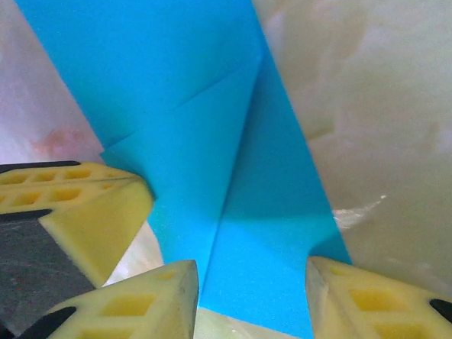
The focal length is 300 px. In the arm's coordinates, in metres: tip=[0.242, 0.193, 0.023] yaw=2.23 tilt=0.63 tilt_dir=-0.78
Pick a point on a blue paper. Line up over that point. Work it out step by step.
Blue paper: pixel (156, 53)
Where the gripper would land: (271, 249)
Gap right in the image ≈ -0.040 m
Gap up in the image ≈ 0.061 m
Image right, in the arm's axes = (cos(yaw), sin(yaw)) = (cos(2.23), sin(2.23)) = (-0.612, 0.790)
Image up, in the arm's axes = (-sin(yaw), cos(yaw)) = (-0.790, -0.612)
Move = gap right × image right + gap up × image up = -0.040 × (-0.612, 0.790) + 0.061 × (-0.790, -0.612) = (-0.024, -0.069) m
New position = tip + move = (0.242, 0.193) + (-0.024, -0.069) = (0.218, 0.124) m
Distance to move = √((-0.024)² + (-0.069)²) = 0.073 m
Lined up before moving (within 0.02 m)? 0.073 ≥ 0.02, so no
